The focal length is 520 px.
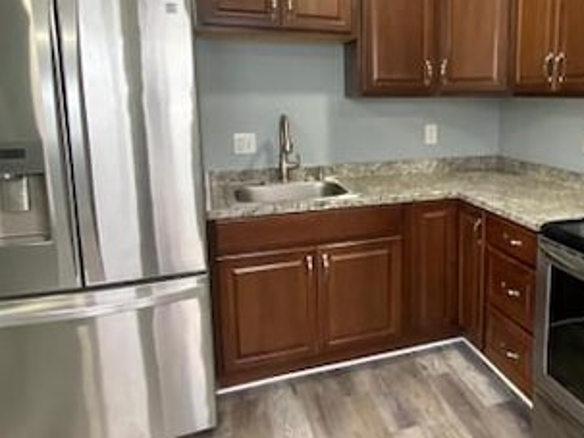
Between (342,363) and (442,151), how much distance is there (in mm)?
1447

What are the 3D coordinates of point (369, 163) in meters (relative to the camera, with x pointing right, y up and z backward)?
(0.49, 0.35, -3.22)

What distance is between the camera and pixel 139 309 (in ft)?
7.56

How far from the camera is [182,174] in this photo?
2215 millimetres

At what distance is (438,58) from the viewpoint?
2.79 meters

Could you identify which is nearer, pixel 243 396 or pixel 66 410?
pixel 66 410

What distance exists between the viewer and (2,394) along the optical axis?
2.32m

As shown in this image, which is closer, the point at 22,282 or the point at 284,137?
the point at 22,282

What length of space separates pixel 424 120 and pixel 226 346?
1.75 metres

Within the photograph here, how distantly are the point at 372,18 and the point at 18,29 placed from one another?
1.57 metres

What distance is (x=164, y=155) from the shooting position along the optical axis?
2.18 meters

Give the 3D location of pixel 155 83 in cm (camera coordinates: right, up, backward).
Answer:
(-49, 52, -212)

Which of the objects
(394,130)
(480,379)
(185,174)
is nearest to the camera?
(185,174)

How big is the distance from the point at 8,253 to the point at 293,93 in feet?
5.18

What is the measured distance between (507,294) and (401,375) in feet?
2.46

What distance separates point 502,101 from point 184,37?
214 centimetres

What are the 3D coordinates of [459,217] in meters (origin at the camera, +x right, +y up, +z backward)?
(0.91, 0.01, -2.72)

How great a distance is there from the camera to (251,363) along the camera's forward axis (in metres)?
2.74

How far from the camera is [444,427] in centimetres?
232

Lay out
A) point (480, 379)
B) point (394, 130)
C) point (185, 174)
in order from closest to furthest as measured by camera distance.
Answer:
point (185, 174) → point (480, 379) → point (394, 130)

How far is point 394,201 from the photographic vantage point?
8.64 ft

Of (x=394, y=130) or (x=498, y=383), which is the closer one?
(x=498, y=383)

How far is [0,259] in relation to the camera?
7.25 feet
